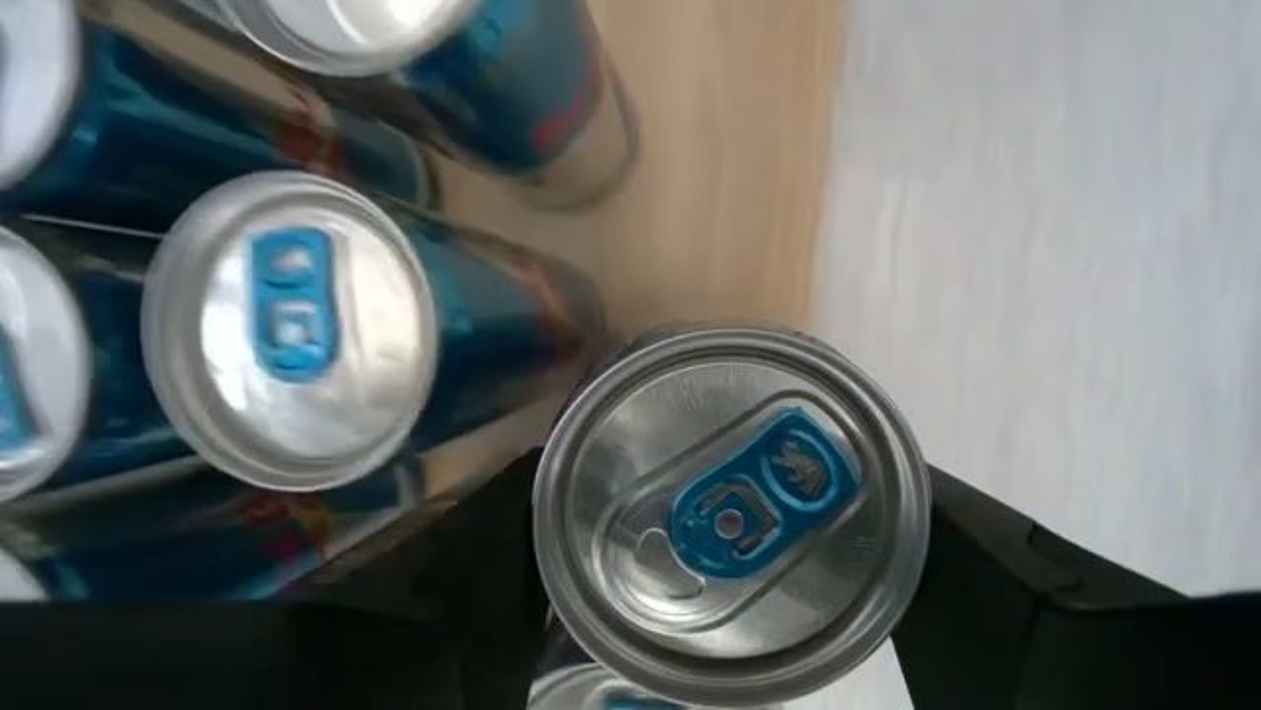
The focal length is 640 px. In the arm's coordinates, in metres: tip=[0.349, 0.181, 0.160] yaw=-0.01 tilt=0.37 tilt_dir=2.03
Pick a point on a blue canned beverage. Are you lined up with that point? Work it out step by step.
Blue canned beverage: pixel (731, 501)
Spot straight below the gripper: (695, 473)
Error right in the image ≈ 0.007 m
Error up in the image ≈ 0.000 m
Image right, in the arm's axes = (cos(yaw), sin(yaw)) = (cos(-0.01), sin(-0.01)) = (1.000, -0.010)
Image up, in the arm's axes = (-sin(yaw), cos(yaw)) = (0.010, 1.000)
Move = error right * image right + error up * image up = 0.007 * (1.000, -0.010) + 0.000 * (0.010, 1.000) = (0.007, 0.000) m
New position = tip + move = (0.349, 0.181) + (0.007, 0.000) = (0.356, 0.181) m
Distance to move = sqrt(0.007^2 + 0.000^2) = 0.007 m
Lined up (within 0.02 m)? 0.007 < 0.02, so yes
